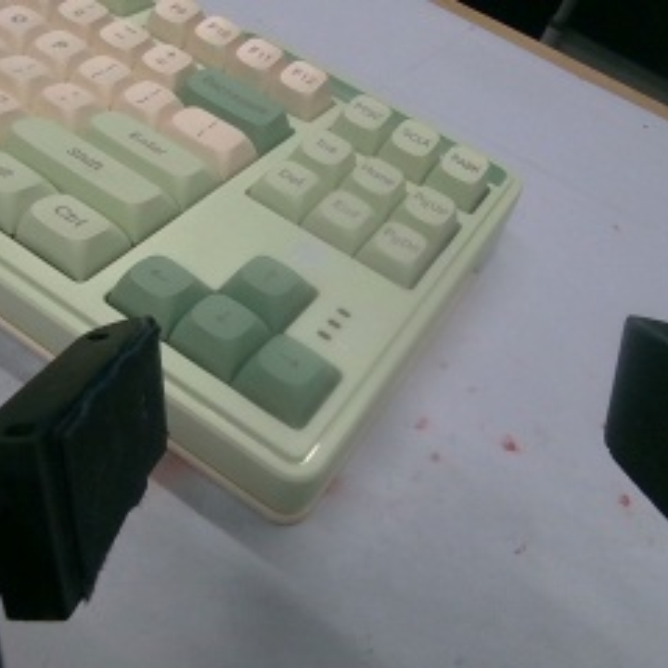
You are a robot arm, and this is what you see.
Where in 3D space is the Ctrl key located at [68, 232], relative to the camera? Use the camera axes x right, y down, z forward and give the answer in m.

(-0.066, -0.025, 0.147)

